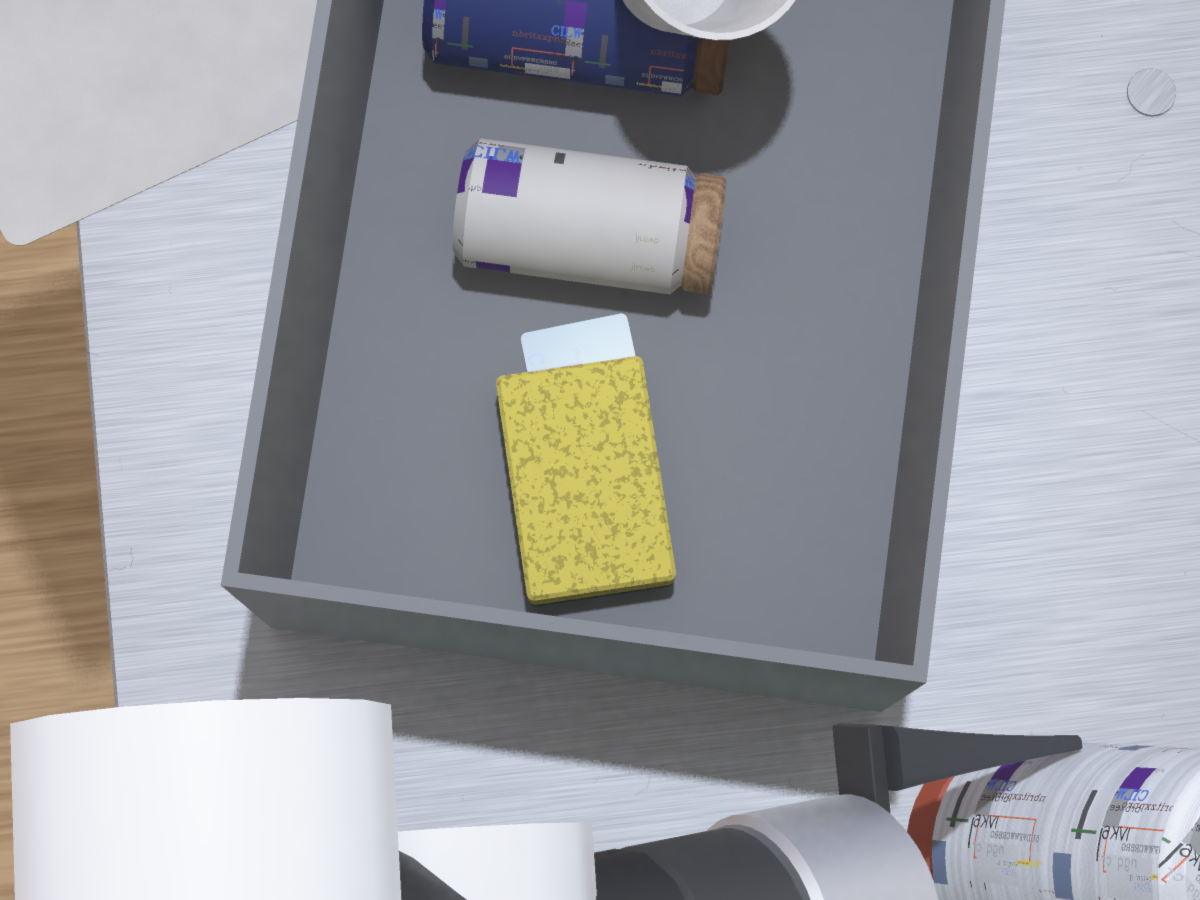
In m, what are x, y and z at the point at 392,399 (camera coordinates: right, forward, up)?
(-0.103, 1.255, 0.025)

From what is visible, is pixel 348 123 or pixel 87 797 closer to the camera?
pixel 87 797

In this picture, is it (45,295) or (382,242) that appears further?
(45,295)

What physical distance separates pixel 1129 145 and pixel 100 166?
20.46 inches

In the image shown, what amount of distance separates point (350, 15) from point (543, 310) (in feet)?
0.59

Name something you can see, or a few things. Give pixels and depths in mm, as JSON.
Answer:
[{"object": "coin", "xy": [1151, 92], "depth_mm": 1286}, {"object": "sponge", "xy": [585, 481], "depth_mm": 1219}]

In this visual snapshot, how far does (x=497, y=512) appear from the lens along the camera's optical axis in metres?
1.25

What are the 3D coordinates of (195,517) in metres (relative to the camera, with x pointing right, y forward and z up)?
(-0.199, 1.249, -0.033)

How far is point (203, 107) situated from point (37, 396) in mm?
981

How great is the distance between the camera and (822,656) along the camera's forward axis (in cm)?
106.6

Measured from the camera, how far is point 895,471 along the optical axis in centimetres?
125.0

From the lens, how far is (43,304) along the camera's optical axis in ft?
7.31

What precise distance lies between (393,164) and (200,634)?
0.832 ft

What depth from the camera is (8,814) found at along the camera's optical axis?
215.0 centimetres

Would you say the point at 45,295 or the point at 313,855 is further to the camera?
the point at 45,295

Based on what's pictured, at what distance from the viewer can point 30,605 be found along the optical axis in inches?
85.88

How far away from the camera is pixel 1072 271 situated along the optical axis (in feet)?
4.17

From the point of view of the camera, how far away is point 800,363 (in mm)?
1259
